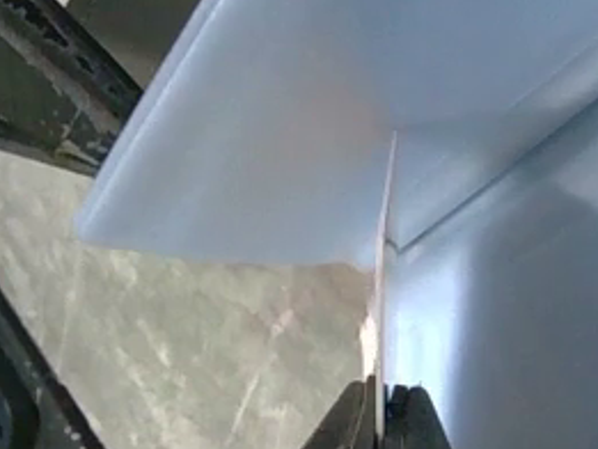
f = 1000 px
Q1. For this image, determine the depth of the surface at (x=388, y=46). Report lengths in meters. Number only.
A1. 0.136

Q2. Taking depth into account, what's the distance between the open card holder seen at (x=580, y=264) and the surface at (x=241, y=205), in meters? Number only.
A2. 0.055

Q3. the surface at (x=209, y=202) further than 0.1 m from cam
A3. yes

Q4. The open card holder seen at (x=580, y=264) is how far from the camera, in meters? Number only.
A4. 0.153

